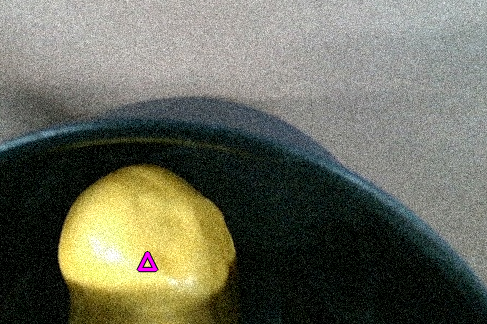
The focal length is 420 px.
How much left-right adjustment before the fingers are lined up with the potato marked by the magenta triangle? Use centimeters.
0.1 cm left.
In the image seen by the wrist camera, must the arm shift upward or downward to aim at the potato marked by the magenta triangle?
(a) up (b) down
a
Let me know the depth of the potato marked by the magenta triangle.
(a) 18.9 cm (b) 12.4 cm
b
